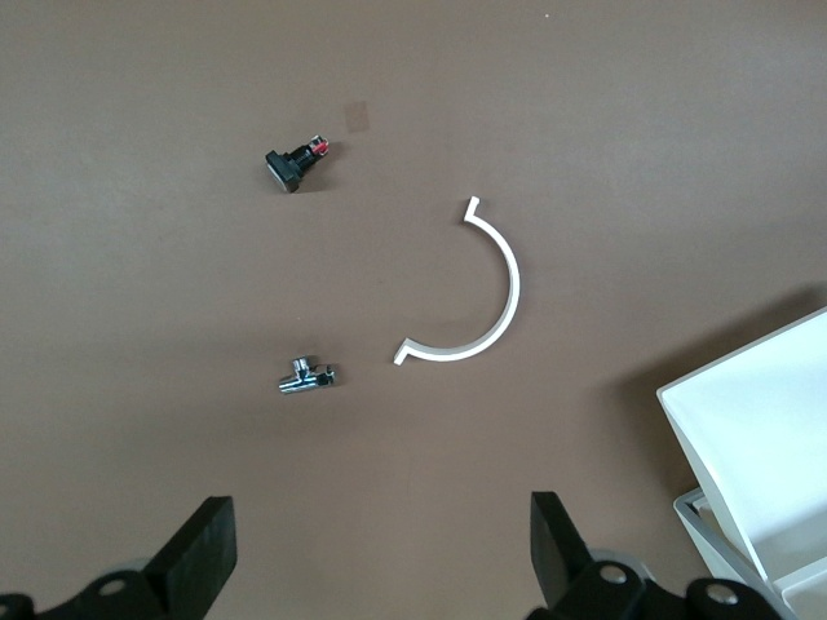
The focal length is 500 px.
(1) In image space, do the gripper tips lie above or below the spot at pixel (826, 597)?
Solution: above
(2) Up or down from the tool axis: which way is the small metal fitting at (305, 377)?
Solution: down
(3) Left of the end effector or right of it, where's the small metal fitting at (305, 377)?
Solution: left
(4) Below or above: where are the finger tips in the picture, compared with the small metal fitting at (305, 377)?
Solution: below
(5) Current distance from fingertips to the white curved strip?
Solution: around 38.0 centimeters
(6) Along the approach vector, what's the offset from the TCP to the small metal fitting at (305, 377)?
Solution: around 38.4 centimeters
